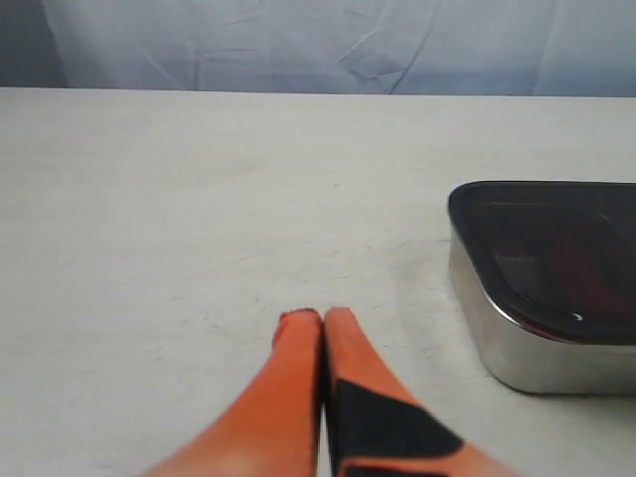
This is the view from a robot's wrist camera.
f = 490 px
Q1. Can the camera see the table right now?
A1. Yes

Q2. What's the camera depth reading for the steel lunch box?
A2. 27.8 cm

